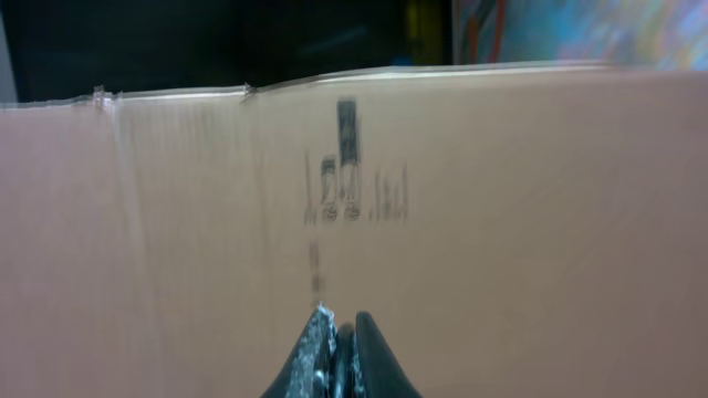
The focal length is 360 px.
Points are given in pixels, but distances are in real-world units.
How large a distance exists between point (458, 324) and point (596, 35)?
0.80 meters

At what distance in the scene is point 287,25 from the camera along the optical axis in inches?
78.68

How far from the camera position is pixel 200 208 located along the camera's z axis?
378mm

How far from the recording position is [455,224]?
0.37 metres

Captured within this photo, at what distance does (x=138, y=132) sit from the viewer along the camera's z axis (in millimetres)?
365

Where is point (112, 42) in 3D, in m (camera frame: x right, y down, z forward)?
(-1.357, -0.882, 2.020)

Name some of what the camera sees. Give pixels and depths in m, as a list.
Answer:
- cardboard wall [499, 221]: 0.365 m

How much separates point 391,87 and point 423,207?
123 mm

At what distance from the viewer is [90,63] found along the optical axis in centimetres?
204.8

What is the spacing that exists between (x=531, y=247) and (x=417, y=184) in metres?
0.14

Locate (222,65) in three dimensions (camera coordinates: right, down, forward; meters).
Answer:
(-0.731, -0.753, 2.041)

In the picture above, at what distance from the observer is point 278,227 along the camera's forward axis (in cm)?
37.9

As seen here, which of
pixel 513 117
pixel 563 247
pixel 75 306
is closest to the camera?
pixel 513 117

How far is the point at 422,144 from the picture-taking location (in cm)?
35.4

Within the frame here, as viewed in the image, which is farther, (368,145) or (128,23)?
(128,23)

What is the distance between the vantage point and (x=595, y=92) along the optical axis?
0.34m

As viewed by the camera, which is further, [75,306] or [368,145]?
[75,306]

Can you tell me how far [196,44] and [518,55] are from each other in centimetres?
171.1
